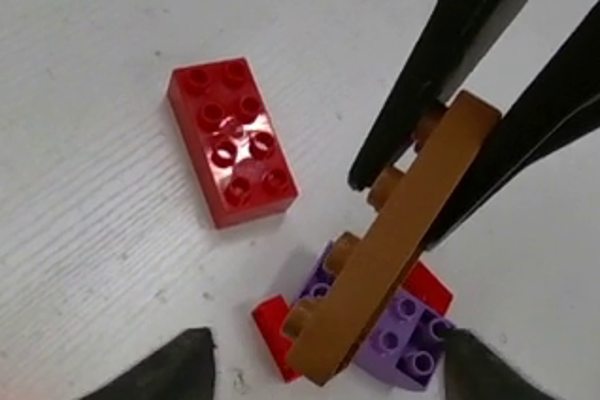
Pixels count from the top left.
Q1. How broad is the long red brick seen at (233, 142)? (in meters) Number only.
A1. 0.034

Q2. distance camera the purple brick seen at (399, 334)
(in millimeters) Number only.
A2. 288

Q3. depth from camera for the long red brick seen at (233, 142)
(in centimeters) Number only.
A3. 28.7

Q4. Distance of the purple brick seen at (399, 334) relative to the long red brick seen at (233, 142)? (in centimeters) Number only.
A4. 9.9

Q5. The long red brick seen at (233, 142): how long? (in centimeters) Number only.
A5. 6.5

